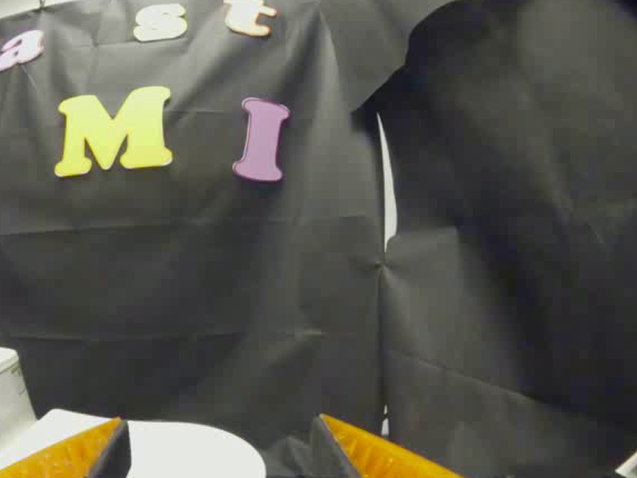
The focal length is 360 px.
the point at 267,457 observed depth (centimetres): 109
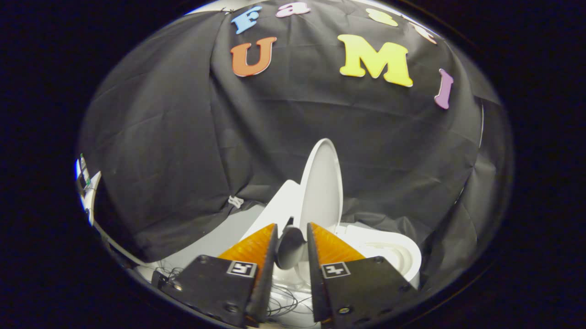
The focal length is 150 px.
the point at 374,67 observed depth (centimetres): 51
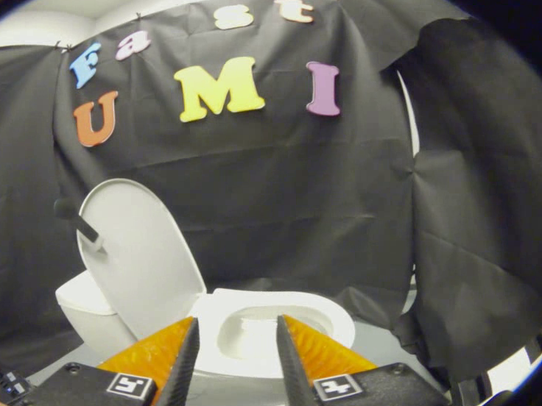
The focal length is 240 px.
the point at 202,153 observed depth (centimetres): 108
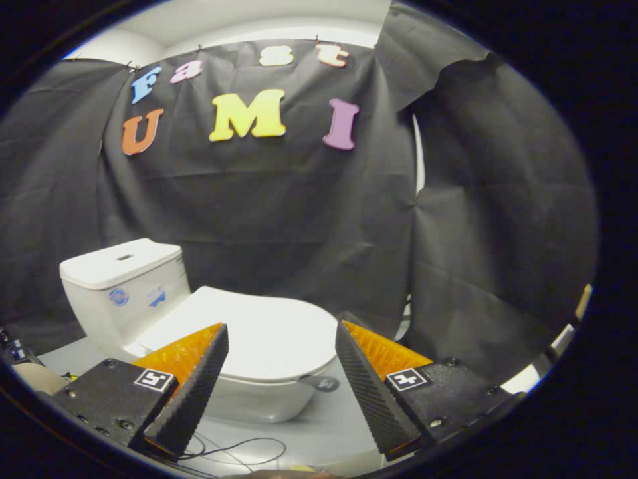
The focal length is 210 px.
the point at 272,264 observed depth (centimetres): 115
